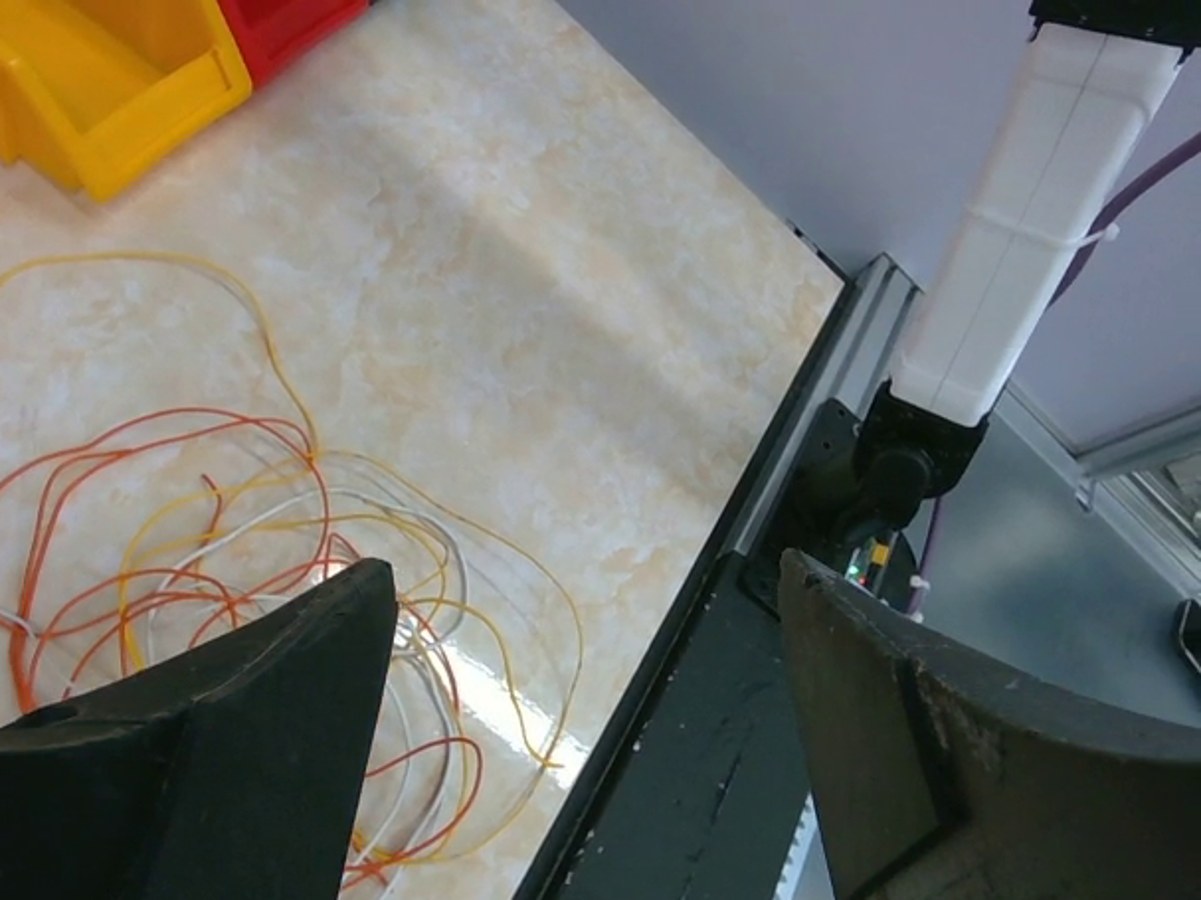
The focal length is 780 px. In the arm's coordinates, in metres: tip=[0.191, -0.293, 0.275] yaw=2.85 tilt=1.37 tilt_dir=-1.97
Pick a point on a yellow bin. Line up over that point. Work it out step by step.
Yellow bin: at (86, 90)
Spot straight below the gripper: (332, 743)
Offset right in the picture ≈ -0.181 m
Offset up in the picture ≈ 0.322 m
Picture right, in the arm's axes = (cos(yaw), sin(yaw)) = (cos(2.85), sin(2.85)) = (-0.958, 0.287)
Picture up, in the arm's axes = (-sin(yaw), cos(yaw)) = (-0.287, -0.958)
Move = offset right × picture right + offset up × picture up = -0.181 × (-0.958, 0.287) + 0.322 × (-0.287, -0.958) = (0.081, -0.360) m
New position = tip + move = (0.191, -0.293) + (0.081, -0.360) = (0.272, -0.653) m
Length of the move = √(0.081² + (-0.360)²) = 0.369 m
Lined up already (within 0.02 m)? 0.369 ≥ 0.02, so no
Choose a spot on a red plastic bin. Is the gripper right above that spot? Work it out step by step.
Red plastic bin: at (276, 30)
Spot straight below the gripper: (332, 743)
Offset right in the picture ≈ -0.098 m
Offset up in the picture ≈ 0.379 m
Picture right, in the arm's axes = (cos(yaw), sin(yaw)) = (cos(2.85), sin(2.85)) = (-0.958, 0.287)
Picture up, in the arm's axes = (-sin(yaw), cos(yaw)) = (-0.287, -0.958)
Move = offset right × picture right + offset up × picture up = -0.098 × (-0.958, 0.287) + 0.379 × (-0.287, -0.958) = (-0.015, -0.391) m
New position = tip + move = (0.191, -0.293) + (-0.015, -0.391) = (0.176, -0.684) m
Length of the move = √((-0.015)² + (-0.391)²) = 0.391 m
Lined up (within 0.02 m)? 0.391 ≥ 0.02, so no
